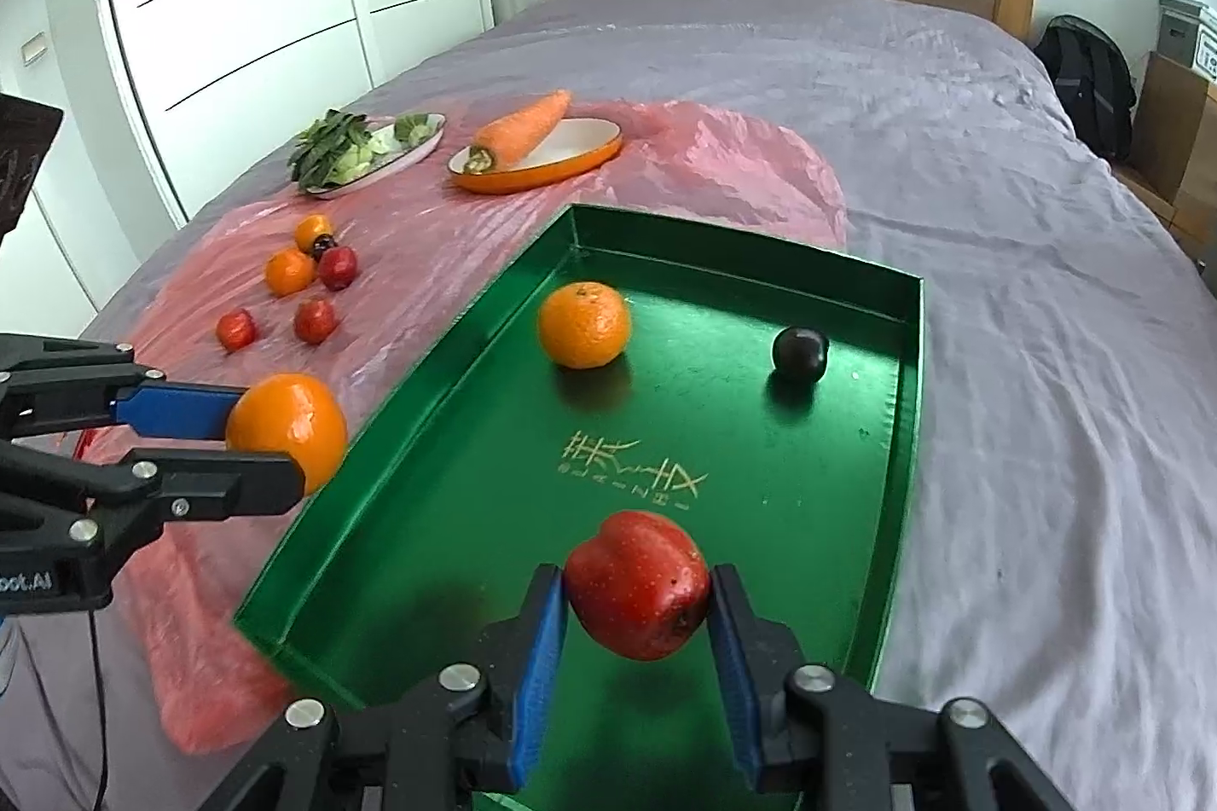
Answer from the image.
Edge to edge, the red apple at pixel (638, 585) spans three centimetres.
